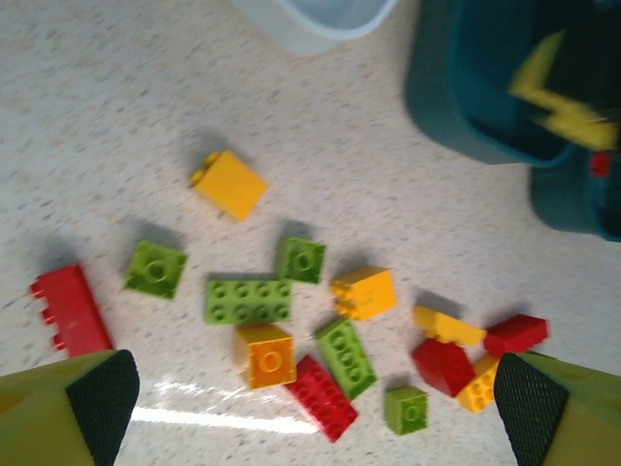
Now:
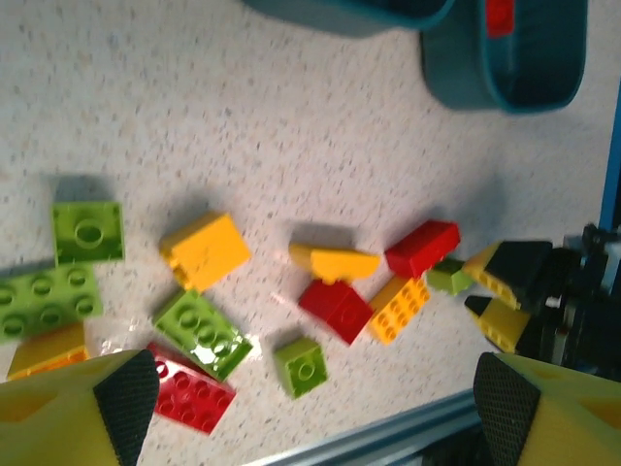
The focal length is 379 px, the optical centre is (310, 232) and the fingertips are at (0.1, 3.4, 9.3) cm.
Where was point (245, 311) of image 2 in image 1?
[373, 350]
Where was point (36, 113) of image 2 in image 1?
[285, 178]
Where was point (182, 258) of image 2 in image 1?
[356, 293]
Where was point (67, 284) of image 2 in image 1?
[277, 294]
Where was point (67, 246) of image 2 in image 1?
[290, 267]
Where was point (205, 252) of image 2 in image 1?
[370, 293]
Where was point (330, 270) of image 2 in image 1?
[447, 331]
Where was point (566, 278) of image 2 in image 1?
out of view
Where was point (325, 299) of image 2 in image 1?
[439, 354]
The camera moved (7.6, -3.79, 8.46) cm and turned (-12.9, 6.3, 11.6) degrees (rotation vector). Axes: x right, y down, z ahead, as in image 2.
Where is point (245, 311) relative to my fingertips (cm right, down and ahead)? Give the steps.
Same point in image 1: (373, 350)
Lens distortion: small
Corrected for the turn = (373, 350) rotated by (12.9, -6.3, -11.6) degrees = (342, 251)
Shift in x = 342 − 245 = 97 px
Pixels from centre = 342 − 310 = 32 px
Depth = (focal length × move right − pixels from centre × move ahead) ÷ shift = (379 × 7.6 − 32 × 8.46) ÷ 97 = (2880.4 − 270.72) ÷ 97 = 2609.68 ÷ 97 = 26.9 cm
Right of the camera = (x − centre x) × depth ÷ focal length = (245 − 310) × 26.9 ÷ 379 = -4.6 cm
Down from the camera = (y − centre y) × depth ÷ focal length = (311 − 232) × 26.9 ÷ 379 = 5.6 cm
Offset = (right, down, depth) − fingertips = (-4.6, 5.6, 26.9) − (0.1, 3.4, 9.3) = (-4.7, 2.2, 17.6) cm
Would the fingertips close on that exact spot? no
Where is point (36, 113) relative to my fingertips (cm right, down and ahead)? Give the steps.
Same point in image 1: (285, 178)
Lens distortion: small
Corrected for the turn = (285, 178) rotated by (12.9, -6.3, -11.6) degrees = (220, 97)
Shift in x = 220 − 36 = 184 px
Pixels from centre = 220 − 310 = -90 px
Depth = (focal length × move right − pixels from centre × move ahead) ÷ shift = (379 × 7.6 − (-90) × 8.46) ÷ 184 = (2880.4 − (-761.4)) ÷ 184 = 3641.8 ÷ 184 = 19.8 cm
Right of the camera ≈ -14.5 cm
Down from the camera ≈ -6.3 cm
Offset = (right, down, depth) − fingertips = (-14.5, -6.3, 19.8) − (0.1, 3.4, 9.3) = (-14.6, -9.7, 10.5) cm
Would the fingertips close on that exact spot? no
